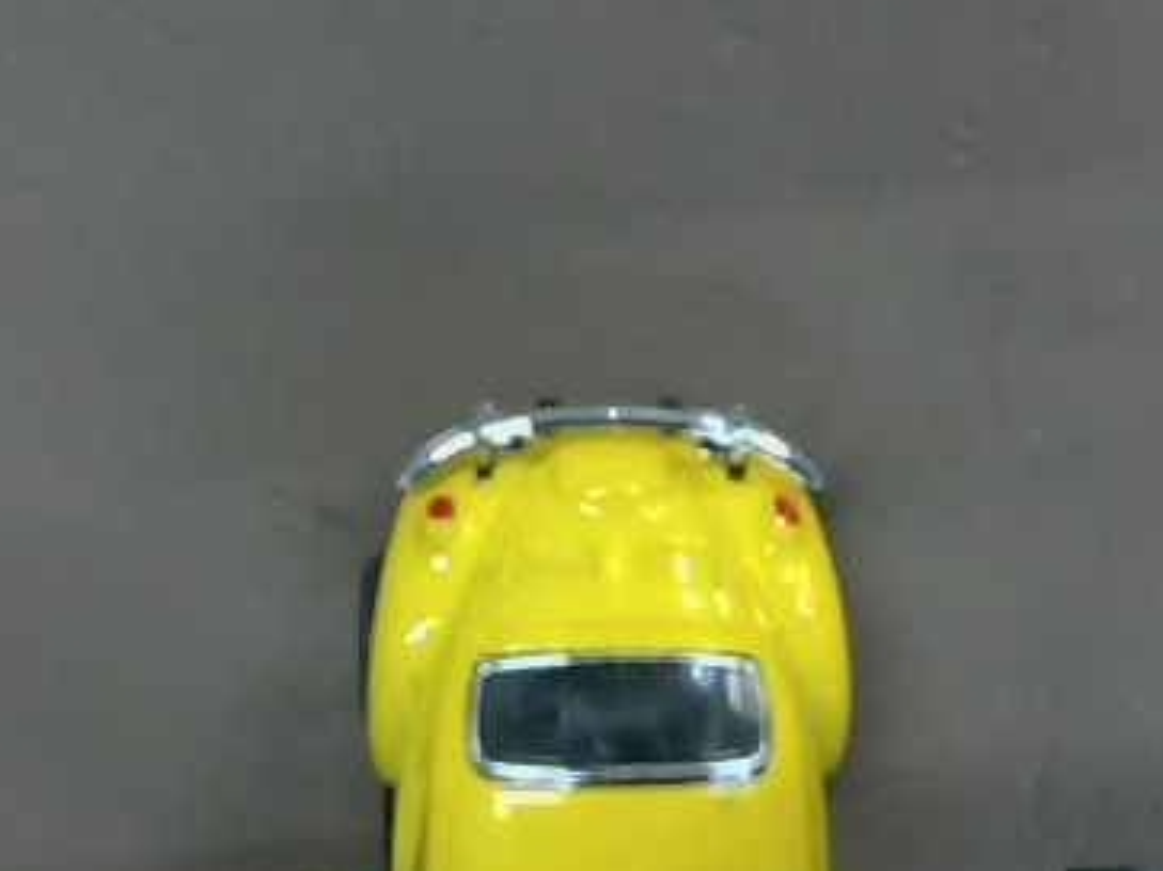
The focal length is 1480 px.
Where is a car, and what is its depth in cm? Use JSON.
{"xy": [610, 853], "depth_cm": 12.4}
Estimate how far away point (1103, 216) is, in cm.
15.3
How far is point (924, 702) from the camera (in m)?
0.16
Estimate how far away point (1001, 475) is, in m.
0.16
